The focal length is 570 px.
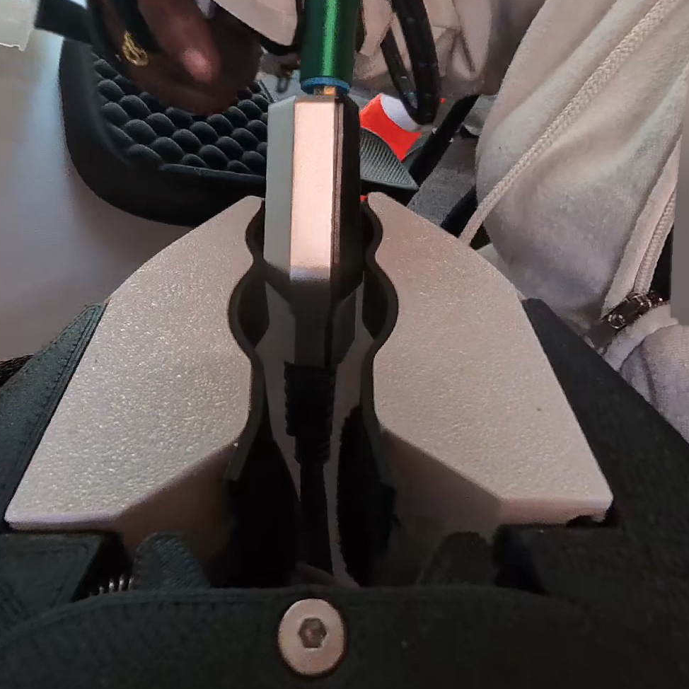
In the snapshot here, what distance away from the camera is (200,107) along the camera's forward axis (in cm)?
19.9

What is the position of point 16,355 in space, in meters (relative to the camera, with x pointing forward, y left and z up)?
(0.183, 0.107, -0.001)

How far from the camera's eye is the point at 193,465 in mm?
71

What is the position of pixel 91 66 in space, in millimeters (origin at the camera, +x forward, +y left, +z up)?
(268, 132, 146)

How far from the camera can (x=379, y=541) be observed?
196mm

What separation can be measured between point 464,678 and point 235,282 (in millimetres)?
64

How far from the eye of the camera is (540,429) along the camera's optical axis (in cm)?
7.7

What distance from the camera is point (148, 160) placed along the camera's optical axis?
24.4 centimetres

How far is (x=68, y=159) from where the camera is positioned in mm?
251

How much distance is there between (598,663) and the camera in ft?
0.178

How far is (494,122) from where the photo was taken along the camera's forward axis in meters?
0.288

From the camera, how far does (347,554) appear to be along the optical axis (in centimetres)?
19.7

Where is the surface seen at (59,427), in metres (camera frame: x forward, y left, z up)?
(0.074, 0.037, -0.010)
